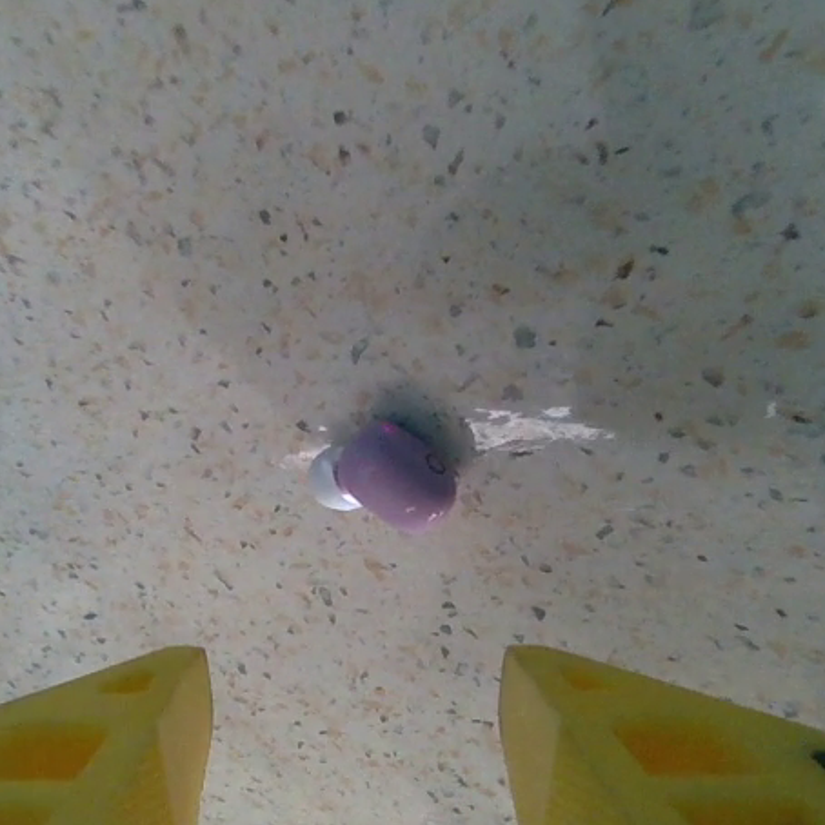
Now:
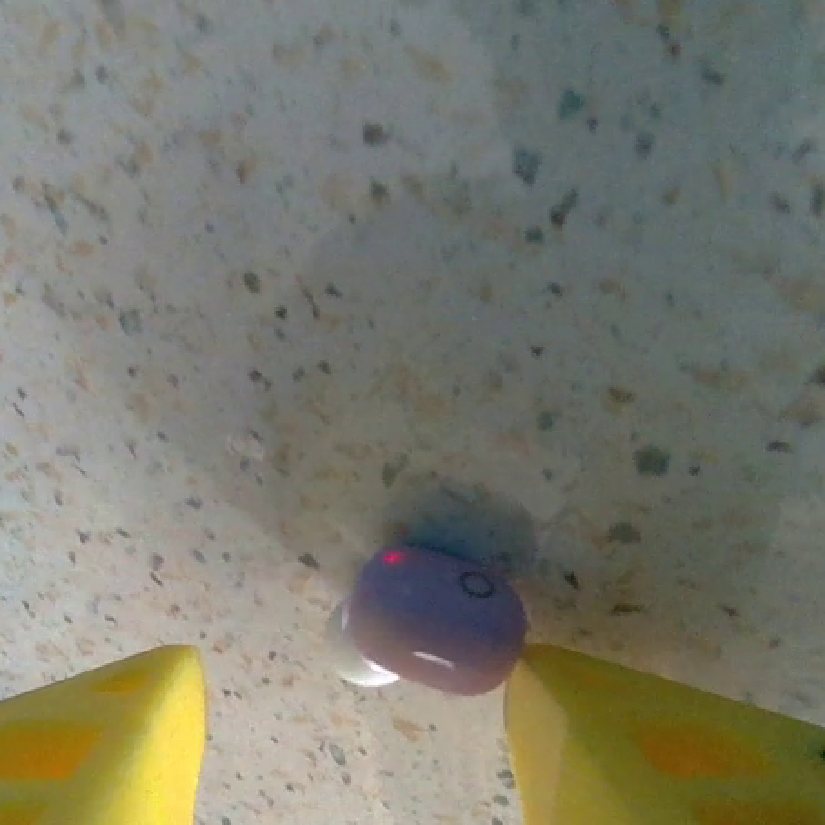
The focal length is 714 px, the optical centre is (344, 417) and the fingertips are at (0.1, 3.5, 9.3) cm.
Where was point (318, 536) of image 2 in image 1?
[309, 405]
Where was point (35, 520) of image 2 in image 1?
[110, 403]
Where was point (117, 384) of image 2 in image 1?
[174, 292]
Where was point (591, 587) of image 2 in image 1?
[495, 437]
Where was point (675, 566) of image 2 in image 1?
[547, 417]
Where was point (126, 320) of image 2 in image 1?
[182, 246]
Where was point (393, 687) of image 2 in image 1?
[363, 526]
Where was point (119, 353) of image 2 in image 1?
[176, 270]
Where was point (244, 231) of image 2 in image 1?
[260, 182]
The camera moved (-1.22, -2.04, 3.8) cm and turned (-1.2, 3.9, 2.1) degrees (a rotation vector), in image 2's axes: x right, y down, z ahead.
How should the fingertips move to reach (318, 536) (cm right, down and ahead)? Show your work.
Same point in image 1: (309, 405)
Lens distortion: small
Without the rotation = (309, 405) rotated by (1.2, -3.9, -2.1) degrees = (259, 392)
Parallax in y = 392 - 536 = -144 px
Pixels from centre = 392 - 417 = -25 px
Depth = (focal length * move down - pixels from centre * move ahead) / parallax = (714 * (-2.04) - (-25) * 3.8) / (-144) = (-1456.56 - (-95)) / (-144) = -1361.56 / (-144) = 9.5 cm
Right of the camera = (x - centre x) * depth / focal length = (318 - 344) * 9.5 / 714 = -0.3 cm
Down from the camera = (y - centre y) * depth / focal length = (536 - 417) * 9.5 / 714 = 1.6 cm
Offset = (right, down, depth) - fingertips = (-0.3, 1.6, 9.5) - (0.1, 3.5, 9.3) = (-0.4, -1.9, 0.2) cm
Is that point where the fingertips would close? maybe
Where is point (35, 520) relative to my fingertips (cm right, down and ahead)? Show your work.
Same point in image 1: (110, 403)
Lens distortion: small
Without the rotation = (110, 403) rotated by (1.2, -3.9, -2.1) degrees = (54, 397)
Parallax in y = 397 - 520 = -123 px
Pixels from centre = 397 - 417 = -20 px
Depth = (focal length * move down - pixels from centre * move ahead) / parallax = (714 * (-2.04) - (-20) * 3.8) / (-123) = (-1456.56 - (-76)) / (-123) = -1380.56 / (-123) = 11.2 cm
Right of the camera = (x - centre x) * depth / focal length = (35 - 344) * 11.2 / 714 = -4.8 cm
Down from the camera = (y - centre y) * depth / focal length = (520 - 417) * 11.2 / 714 = 1.6 cm
Offset = (right, down, depth) - fingertips = (-4.8, 1.6, 11.2) - (0.1, 3.5, 9.3) = (-4.9, -1.9, 1.9) cm
Is that point where the fingertips would close? no
